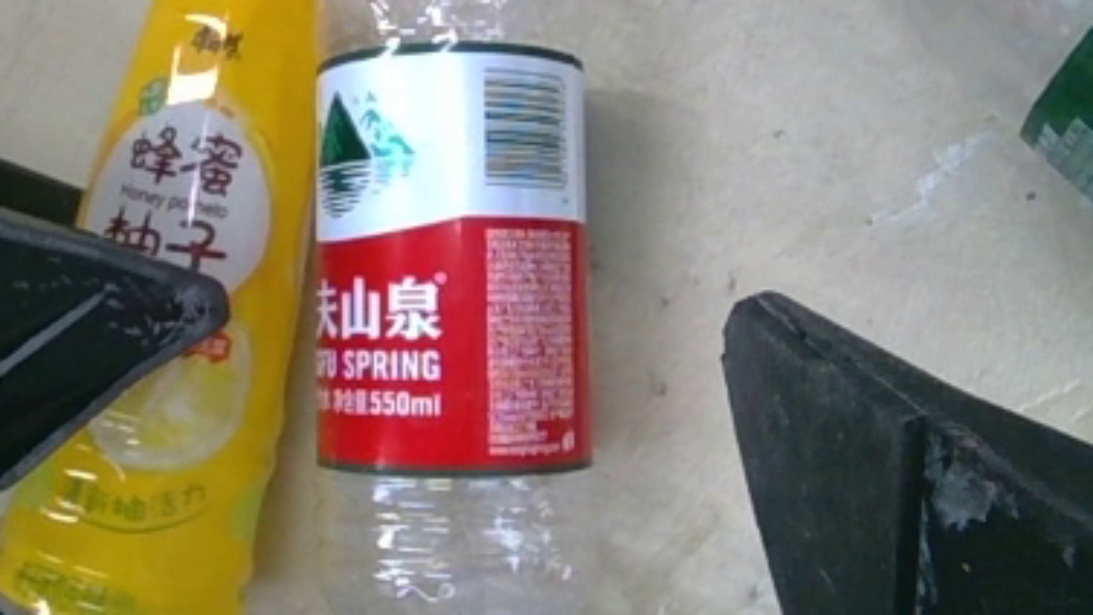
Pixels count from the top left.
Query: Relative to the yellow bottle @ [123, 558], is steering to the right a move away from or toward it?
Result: away from
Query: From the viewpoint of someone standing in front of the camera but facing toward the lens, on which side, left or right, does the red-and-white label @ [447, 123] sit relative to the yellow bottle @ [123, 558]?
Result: left
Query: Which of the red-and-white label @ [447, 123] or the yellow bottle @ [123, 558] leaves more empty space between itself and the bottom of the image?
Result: the red-and-white label
